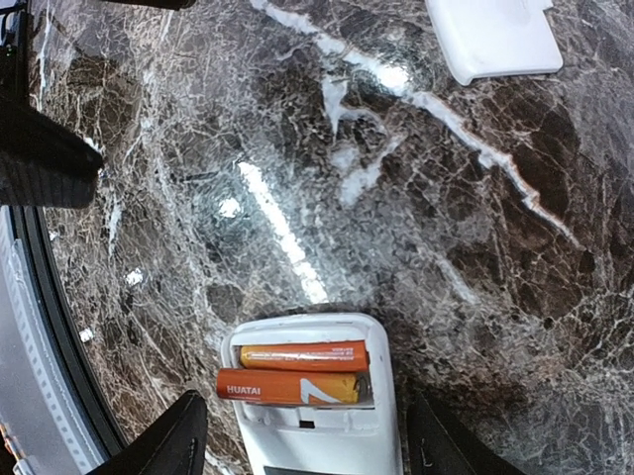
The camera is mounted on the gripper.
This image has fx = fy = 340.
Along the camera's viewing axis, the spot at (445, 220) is 4 inches out.
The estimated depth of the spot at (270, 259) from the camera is 5 inches.
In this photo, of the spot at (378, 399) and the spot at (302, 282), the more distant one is the spot at (302, 282).
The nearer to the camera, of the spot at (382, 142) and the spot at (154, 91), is the spot at (382, 142).
